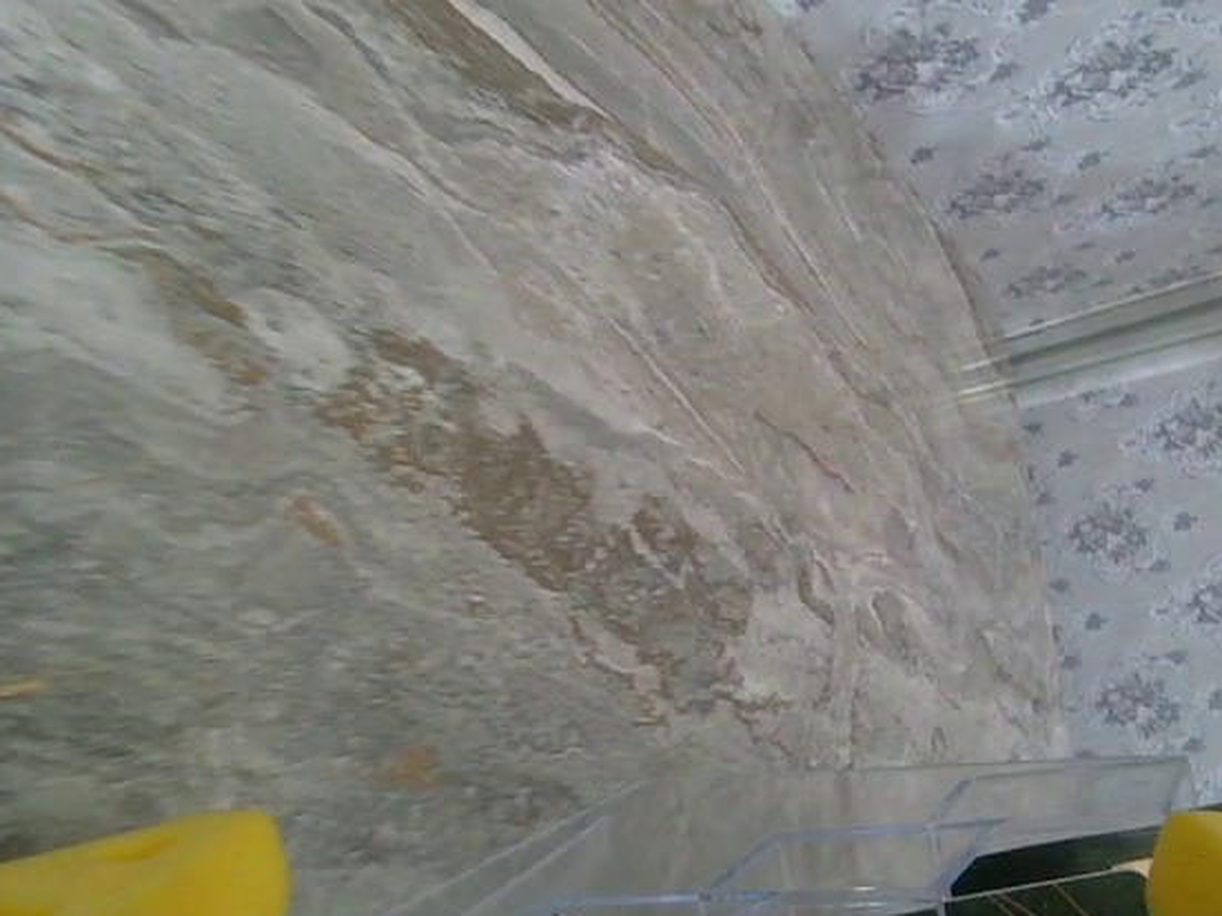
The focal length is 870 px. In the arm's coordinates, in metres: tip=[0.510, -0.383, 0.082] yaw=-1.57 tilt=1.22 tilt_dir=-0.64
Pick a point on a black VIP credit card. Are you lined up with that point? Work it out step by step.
Black VIP credit card: at (1039, 863)
Spot straight below the gripper: (369, 870)
Gap right in the image ≈ 0.070 m
Gap up in the image ≈ 0.002 m
Image right, in the arm's axes = (cos(yaw), sin(yaw)) = (cos(-1.57), sin(-1.57)) = (0.001, -1.000)
Image up, in the arm's axes = (-sin(yaw), cos(yaw)) = (1.000, 0.001)
Move = gap right × image right + gap up × image up = 0.070 × (0.001, -1.000) + 0.002 × (1.000, 0.001) = (0.002, -0.070) m
Goal = tip + move = (0.510, -0.383) + (0.002, -0.070) = (0.512, -0.453) m
Distance to move = √(0.002² + (-0.070)²) = 0.070 m
Lined up (within 0.02 m)? 0.070 ≥ 0.02, so no
